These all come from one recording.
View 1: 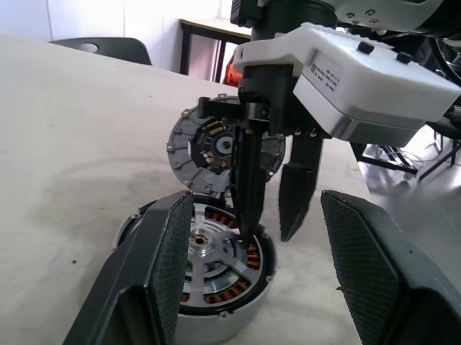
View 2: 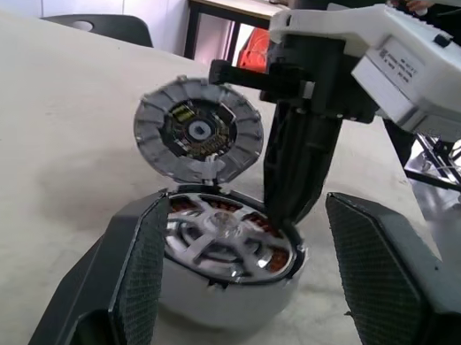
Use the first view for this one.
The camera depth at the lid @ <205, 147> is 8.0 in.
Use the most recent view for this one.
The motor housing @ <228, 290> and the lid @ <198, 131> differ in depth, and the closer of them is the motor housing.
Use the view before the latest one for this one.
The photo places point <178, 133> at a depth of 7.9 in.
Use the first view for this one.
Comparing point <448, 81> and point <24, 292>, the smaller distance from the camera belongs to point <448, 81>.
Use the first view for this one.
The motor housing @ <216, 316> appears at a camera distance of 5.4 in.
